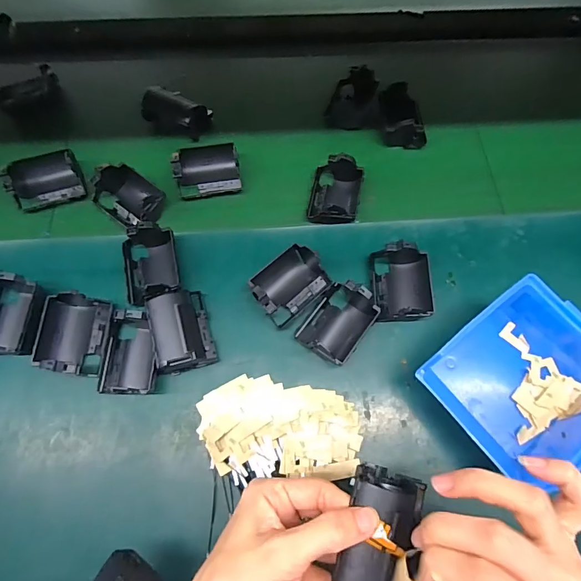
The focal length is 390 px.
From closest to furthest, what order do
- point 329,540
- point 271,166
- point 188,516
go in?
point 329,540 → point 188,516 → point 271,166

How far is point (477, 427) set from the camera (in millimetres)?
348

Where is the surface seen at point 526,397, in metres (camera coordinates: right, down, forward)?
(0.213, 0.097, 0.352)

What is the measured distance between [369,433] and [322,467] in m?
0.051

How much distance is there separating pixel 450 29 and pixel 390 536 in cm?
64.1

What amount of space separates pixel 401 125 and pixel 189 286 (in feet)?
0.963

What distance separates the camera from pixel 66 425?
0.342m

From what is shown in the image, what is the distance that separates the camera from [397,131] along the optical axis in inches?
17.44

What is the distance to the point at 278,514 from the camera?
0.240 meters

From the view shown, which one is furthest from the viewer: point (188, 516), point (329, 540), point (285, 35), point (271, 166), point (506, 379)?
point (285, 35)

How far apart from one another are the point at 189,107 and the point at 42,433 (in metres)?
0.358

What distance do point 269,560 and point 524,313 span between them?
313 mm

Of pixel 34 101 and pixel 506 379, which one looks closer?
pixel 506 379

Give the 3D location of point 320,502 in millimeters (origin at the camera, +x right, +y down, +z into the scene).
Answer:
(19, 133, 244)

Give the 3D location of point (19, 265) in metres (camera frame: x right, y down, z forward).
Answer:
(-0.266, -0.025, 0.382)

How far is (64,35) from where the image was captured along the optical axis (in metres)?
0.510

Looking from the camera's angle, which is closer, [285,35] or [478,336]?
[478,336]

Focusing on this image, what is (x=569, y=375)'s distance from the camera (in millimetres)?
360

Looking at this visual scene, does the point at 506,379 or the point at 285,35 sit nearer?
the point at 506,379

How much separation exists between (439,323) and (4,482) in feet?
1.352

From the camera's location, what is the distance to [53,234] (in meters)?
0.422

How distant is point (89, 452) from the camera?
338mm

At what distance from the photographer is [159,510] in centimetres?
32.8
